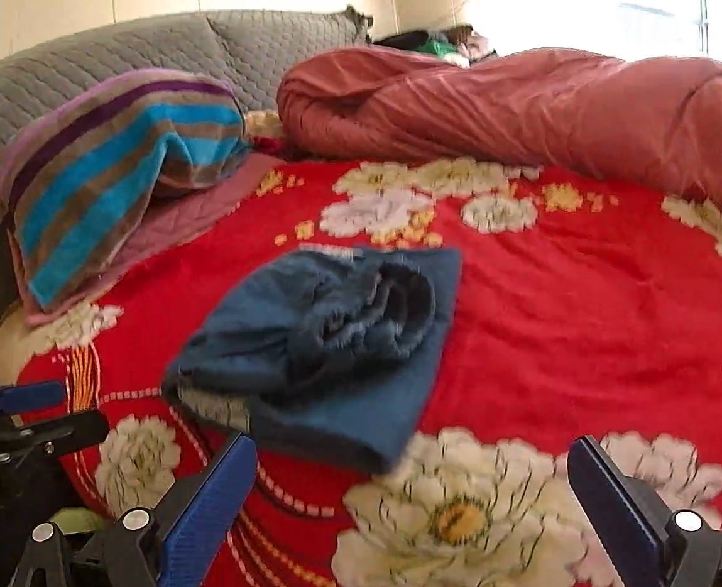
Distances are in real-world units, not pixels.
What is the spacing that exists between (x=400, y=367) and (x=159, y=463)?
0.188 meters

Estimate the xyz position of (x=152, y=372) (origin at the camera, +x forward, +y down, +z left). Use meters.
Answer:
(0.319, 0.068, 0.198)

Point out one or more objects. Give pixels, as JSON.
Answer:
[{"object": "grey headboard", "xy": [102, 63]}]

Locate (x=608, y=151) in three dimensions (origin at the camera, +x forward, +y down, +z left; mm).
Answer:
(519, -252, -403)

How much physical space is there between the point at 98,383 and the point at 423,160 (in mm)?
678

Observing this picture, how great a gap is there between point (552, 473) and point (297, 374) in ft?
0.535

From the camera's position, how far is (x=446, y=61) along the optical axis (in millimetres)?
844

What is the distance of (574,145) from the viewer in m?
0.552

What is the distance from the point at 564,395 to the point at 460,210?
1.132 ft

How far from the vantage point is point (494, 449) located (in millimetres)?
195

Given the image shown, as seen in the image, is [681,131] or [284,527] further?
[681,131]

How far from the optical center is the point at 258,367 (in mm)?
232

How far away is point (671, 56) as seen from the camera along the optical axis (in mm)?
467

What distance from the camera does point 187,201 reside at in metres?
0.702

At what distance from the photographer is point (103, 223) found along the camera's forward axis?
0.532 m

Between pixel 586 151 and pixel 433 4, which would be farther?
pixel 433 4

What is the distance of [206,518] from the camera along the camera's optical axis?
0.078 metres

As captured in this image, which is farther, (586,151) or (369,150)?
(369,150)
